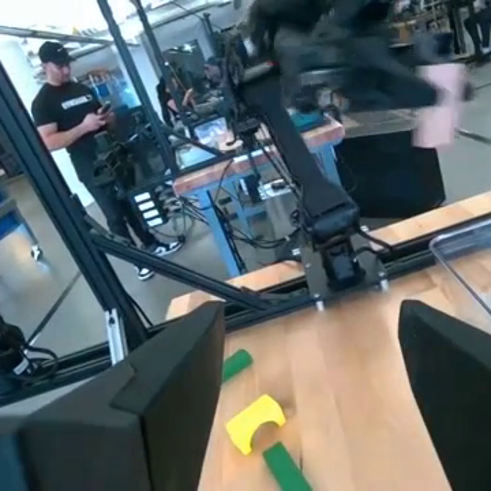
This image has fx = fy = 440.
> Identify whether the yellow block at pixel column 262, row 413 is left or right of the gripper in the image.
left
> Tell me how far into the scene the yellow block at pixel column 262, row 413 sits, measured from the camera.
49.8 centimetres
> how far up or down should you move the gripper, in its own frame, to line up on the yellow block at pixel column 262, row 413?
down 30.3 centimetres
